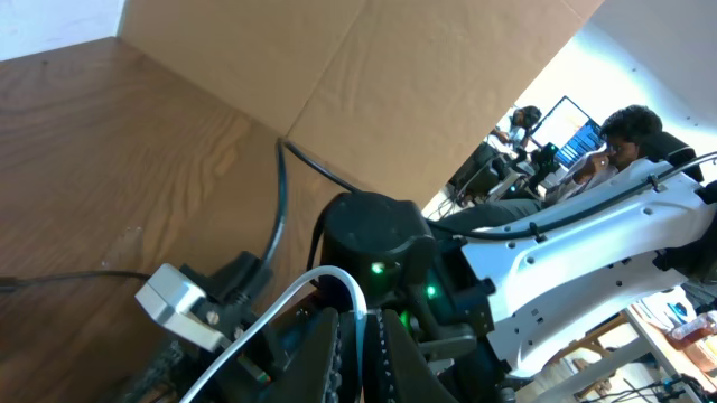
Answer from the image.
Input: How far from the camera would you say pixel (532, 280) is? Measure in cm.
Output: 27.4 cm
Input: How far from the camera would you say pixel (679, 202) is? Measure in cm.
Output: 25.5 cm
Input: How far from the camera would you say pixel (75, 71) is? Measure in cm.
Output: 62.7 cm
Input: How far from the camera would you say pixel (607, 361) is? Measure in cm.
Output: 145.1 cm
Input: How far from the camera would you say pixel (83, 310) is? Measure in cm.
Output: 35.9 cm
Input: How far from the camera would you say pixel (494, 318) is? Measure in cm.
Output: 27.3 cm
